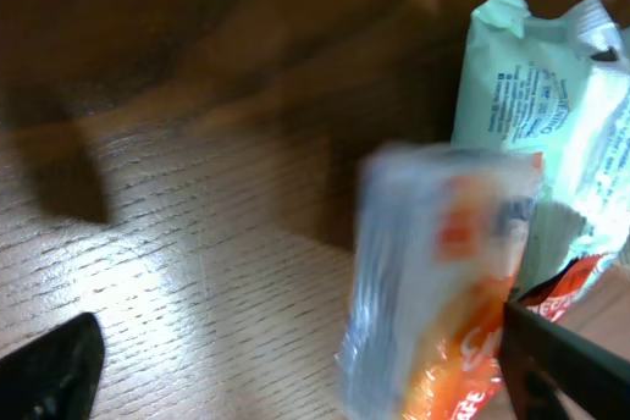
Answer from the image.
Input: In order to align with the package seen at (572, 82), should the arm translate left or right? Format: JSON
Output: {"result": "right"}
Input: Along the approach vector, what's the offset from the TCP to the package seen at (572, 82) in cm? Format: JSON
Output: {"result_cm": 5.0}
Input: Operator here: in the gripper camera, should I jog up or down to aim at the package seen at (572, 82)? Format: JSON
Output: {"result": "up"}
